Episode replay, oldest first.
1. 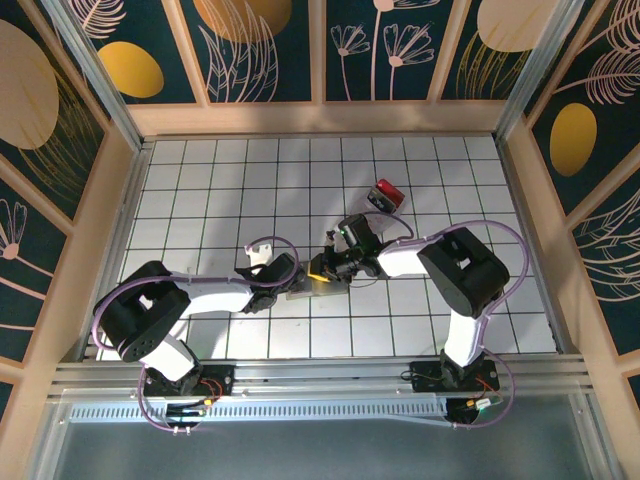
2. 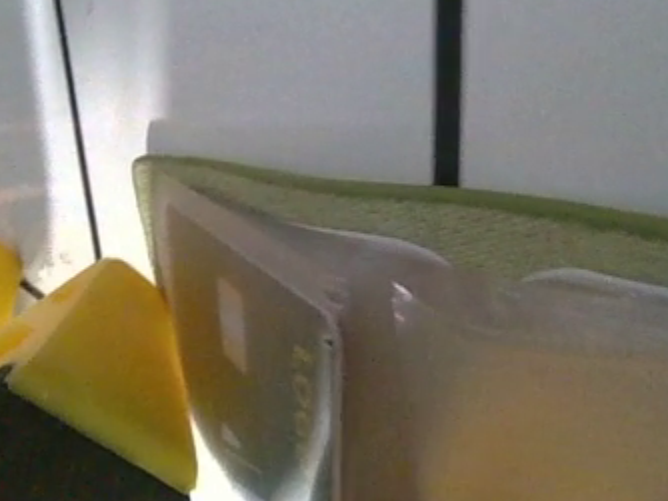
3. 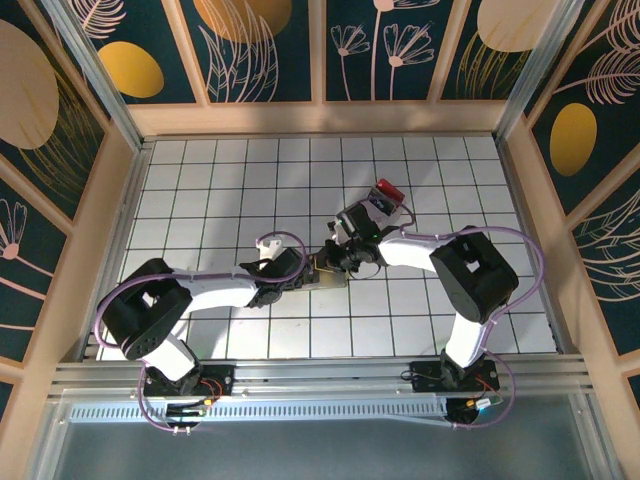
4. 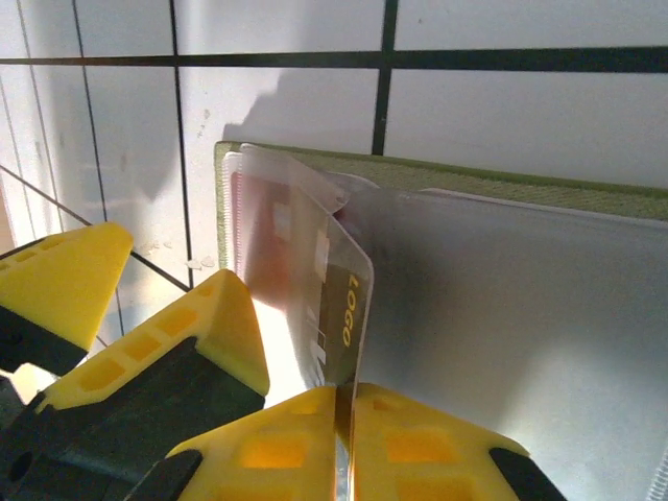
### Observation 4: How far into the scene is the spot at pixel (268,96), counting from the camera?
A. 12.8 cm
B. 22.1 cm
A

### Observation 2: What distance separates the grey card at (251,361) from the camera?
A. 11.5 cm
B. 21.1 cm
A

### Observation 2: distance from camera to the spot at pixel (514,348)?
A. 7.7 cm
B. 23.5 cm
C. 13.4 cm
A

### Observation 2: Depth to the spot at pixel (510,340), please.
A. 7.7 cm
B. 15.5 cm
A

